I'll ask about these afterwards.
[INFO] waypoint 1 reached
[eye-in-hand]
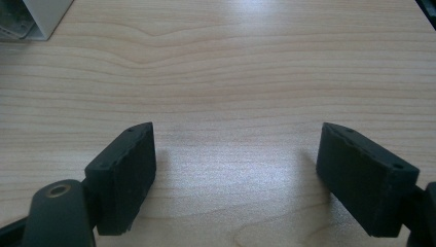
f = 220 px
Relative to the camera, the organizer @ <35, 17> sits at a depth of 13.6 centimeters.
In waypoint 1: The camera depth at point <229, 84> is 13.2 centimeters.
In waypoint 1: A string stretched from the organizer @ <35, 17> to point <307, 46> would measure 17.2 centimeters.
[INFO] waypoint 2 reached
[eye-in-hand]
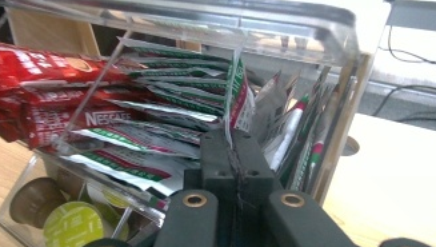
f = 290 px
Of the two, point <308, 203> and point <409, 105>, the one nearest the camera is point <308, 203>.
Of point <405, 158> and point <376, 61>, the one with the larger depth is point <376, 61>.
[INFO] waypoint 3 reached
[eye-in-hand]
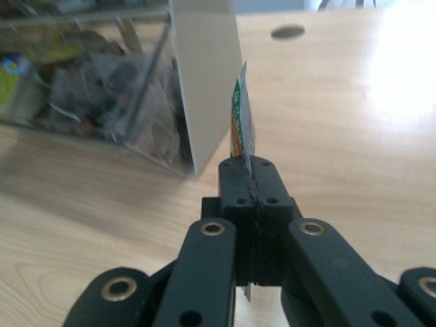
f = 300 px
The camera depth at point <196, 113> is 23.9 centimeters.
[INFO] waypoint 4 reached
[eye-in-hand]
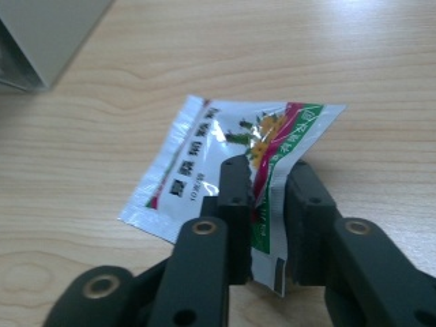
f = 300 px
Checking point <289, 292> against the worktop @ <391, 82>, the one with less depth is point <289, 292>.
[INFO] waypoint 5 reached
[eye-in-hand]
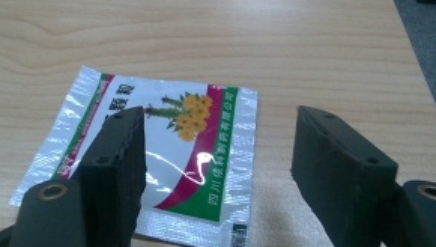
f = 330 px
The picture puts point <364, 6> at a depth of 19.4 centimeters.
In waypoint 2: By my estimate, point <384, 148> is 42.7 centimeters from the camera.
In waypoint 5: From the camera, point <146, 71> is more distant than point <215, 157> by 2.8 centimeters.
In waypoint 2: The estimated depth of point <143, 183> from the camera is 13.5 centimeters.
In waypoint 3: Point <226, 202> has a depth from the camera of 8.3 centimeters.
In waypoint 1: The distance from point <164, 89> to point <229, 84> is 3.8 centimeters.
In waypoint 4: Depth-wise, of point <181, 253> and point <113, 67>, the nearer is point <181, 253>.
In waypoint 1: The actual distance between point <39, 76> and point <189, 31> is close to 9.6 centimeters.
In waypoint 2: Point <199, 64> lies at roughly 16.1 centimeters from the camera.
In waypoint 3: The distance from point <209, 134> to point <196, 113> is 2.9 centimeters.
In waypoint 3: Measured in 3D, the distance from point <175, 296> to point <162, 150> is 18.0 centimeters.
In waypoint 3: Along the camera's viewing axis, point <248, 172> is 10.9 centimeters out.
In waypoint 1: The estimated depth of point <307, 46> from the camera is 14.7 centimeters.
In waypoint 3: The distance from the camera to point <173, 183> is 25.9 centimeters.
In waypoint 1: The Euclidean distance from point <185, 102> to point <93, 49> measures 7.4 centimeters.
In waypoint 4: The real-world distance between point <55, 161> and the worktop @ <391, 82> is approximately 18.2 centimeters.
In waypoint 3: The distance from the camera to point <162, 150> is 22.4 centimeters.
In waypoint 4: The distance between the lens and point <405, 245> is 10.3 centimeters.
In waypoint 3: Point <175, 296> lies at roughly 5.0 centimeters from the camera.
